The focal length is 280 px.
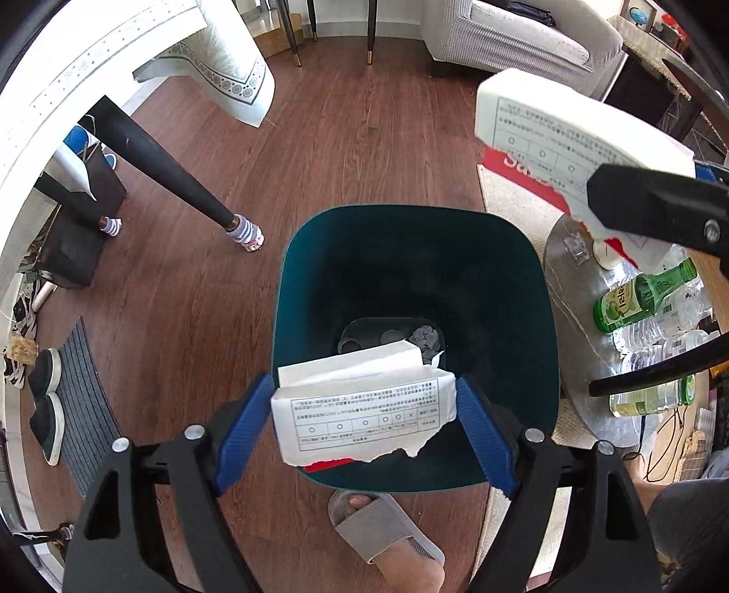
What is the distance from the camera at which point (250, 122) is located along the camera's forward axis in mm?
265

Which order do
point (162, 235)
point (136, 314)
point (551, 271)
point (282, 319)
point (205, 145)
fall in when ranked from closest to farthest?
1. point (282, 319)
2. point (551, 271)
3. point (136, 314)
4. point (162, 235)
5. point (205, 145)

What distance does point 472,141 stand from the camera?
650 mm

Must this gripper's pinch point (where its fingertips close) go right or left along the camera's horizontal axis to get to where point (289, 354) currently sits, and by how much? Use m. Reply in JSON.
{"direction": "left", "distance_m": 0.059}

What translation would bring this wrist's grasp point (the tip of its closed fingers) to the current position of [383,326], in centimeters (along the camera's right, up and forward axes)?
(3.7, -0.8, 34.9)

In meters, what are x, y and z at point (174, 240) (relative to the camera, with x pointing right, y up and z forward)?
(-0.459, 0.152, 0.561)

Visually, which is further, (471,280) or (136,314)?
(136,314)

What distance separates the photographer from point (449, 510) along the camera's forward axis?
376 millimetres

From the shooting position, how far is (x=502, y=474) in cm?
6.3

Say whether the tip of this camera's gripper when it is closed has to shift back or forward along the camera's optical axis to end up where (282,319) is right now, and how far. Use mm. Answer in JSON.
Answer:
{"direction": "forward", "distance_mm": 76}

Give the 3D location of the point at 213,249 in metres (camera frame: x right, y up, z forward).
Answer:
(-0.329, 0.115, 0.547)

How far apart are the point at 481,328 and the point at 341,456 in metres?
0.285

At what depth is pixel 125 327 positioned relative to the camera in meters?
0.491

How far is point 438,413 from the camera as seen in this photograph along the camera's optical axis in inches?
4.21

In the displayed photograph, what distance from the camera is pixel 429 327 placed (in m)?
0.450

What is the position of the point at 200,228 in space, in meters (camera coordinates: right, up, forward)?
(-0.383, 0.175, 0.568)

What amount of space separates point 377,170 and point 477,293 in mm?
423

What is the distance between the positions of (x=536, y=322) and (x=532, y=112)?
0.204m

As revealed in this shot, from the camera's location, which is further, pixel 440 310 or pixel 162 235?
pixel 162 235

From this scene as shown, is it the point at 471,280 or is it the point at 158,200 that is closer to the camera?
the point at 471,280

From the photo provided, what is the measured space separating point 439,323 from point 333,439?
395 millimetres

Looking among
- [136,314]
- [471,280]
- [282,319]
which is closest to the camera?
[282,319]

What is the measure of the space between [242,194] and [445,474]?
26.47 inches

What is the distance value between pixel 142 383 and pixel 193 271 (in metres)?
0.279

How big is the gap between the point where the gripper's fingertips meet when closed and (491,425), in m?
0.068

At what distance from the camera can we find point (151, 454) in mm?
60

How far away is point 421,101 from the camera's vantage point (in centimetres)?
71.7
